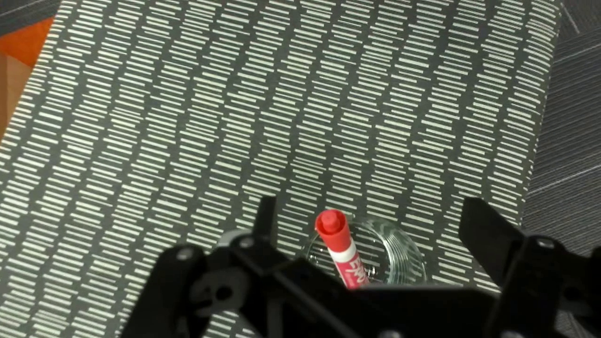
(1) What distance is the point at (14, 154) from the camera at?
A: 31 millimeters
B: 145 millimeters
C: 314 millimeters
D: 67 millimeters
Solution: C
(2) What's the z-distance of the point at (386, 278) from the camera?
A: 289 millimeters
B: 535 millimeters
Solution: A
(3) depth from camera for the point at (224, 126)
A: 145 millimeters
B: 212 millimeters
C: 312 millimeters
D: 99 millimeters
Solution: C
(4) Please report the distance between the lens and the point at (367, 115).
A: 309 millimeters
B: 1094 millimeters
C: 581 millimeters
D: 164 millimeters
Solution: A
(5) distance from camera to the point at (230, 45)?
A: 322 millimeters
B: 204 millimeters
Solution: A
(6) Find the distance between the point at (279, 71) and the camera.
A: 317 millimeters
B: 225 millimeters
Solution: A
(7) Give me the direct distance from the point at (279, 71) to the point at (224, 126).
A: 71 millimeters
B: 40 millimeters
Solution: A
